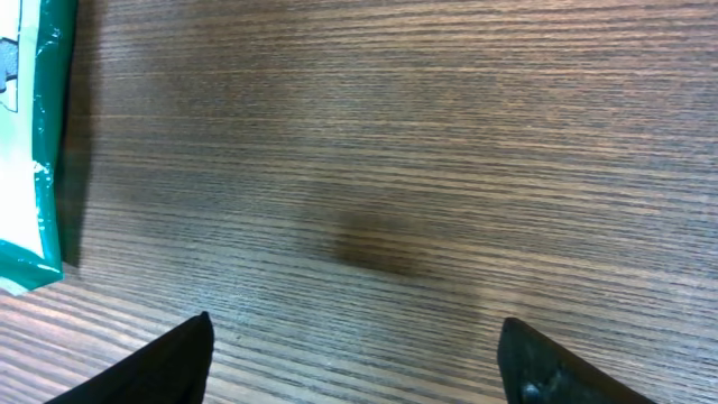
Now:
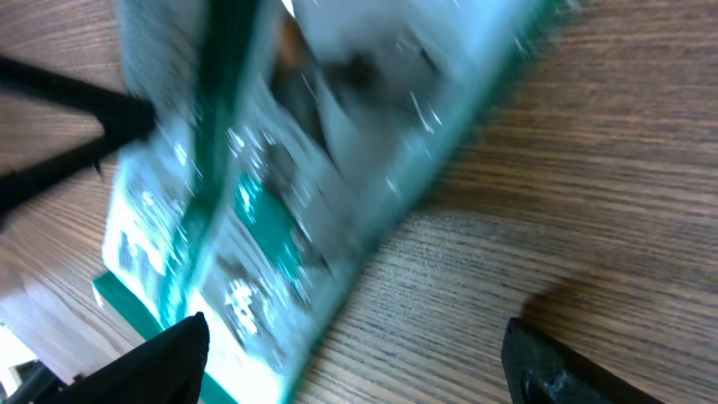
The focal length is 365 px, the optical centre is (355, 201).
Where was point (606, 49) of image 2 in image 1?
[621, 81]
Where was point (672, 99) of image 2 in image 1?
[672, 120]
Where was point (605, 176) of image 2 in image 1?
[624, 183]
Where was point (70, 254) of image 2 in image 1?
out of view
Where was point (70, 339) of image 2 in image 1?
out of view
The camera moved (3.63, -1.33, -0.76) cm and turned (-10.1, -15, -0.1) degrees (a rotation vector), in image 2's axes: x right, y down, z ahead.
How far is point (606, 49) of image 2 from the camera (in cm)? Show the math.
Same point in image 1: (621, 81)
Lens distortion: small
With the camera's turn undone = (621, 81) rotated by (10.1, 15, 0.1) degrees = (849, -47)
Parallax in x = 849 − 606 = 243 px
Pixels from centre = 849 − 355 = 494 px
Depth = (focal length × move right − pixels from centre × move ahead) / parallax = (365 × 3.63 − 494 × (-0.76)) / 243 = (1324.95 − (-375.44)) / 243 = 1700.39 / 243 = 7.0 cm
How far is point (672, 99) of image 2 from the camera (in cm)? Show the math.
Same point in image 1: (672, 120)
Lens distortion: small
With the camera's turn undone = (672, 120) rotated by (10.1, 15, 0.1) degrees = (934, 5)
Parallax in x = 934 − 672 = 262 px
Pixels from centre = 934 − 355 = 579 px
Depth = (focal length × move right − pixels from centre × move ahead) / parallax = (365 × 3.63 − 579 × (-0.76)) / 262 = (1324.95 − (-440.04)) / 262 = 1764.99 / 262 = 6.7 cm
